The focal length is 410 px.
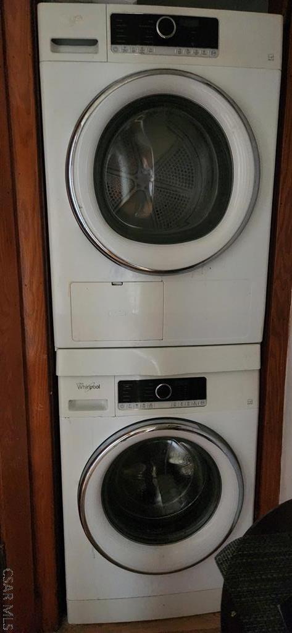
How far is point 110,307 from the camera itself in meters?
1.09

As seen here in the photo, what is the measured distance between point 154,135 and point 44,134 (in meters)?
0.28

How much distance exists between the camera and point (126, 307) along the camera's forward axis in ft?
3.57

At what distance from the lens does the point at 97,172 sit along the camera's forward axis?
3.41 ft

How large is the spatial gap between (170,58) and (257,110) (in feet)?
0.82

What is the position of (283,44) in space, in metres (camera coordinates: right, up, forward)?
(0.36, 0.71, 1.07)

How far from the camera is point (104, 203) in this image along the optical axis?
3.46 ft

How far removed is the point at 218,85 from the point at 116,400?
0.85m

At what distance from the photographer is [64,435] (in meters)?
1.13

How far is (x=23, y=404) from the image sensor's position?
44.0 inches

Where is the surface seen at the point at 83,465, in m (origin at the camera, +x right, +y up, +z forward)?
(-0.17, -0.42, 1.15)

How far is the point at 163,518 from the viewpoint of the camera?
125 centimetres

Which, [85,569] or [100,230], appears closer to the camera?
[100,230]

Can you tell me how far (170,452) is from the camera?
125 centimetres

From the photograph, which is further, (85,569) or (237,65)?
(85,569)

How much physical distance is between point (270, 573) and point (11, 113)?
109 cm

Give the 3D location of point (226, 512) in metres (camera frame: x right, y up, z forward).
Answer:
(0.23, -0.57, 1.19)

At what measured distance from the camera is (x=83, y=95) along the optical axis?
3.24 ft

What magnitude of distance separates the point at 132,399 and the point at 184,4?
120cm

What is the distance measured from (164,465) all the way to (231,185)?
84 centimetres
